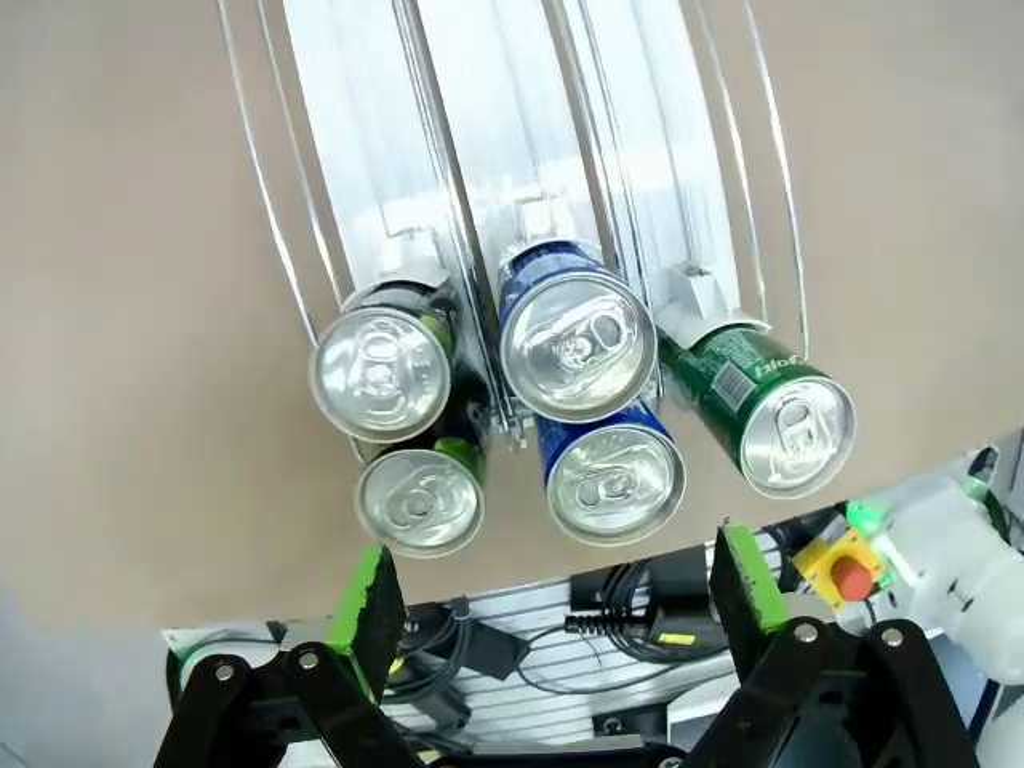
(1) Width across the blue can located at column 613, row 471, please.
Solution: ~2.0 inches.
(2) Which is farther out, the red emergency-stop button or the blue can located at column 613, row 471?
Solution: The red emergency-stop button.
